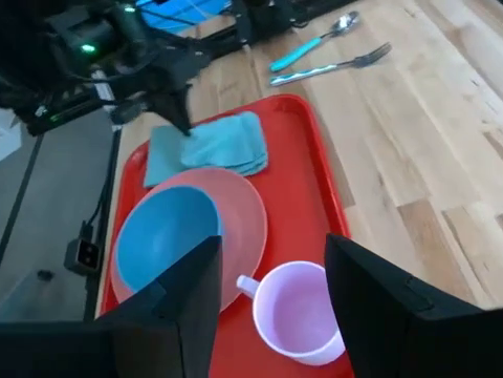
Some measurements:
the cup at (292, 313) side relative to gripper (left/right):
right
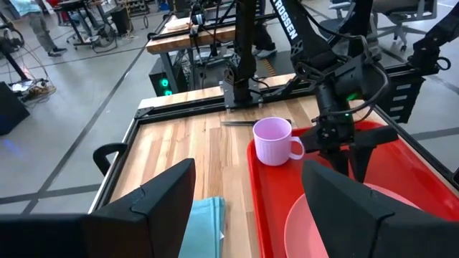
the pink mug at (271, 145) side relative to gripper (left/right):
right
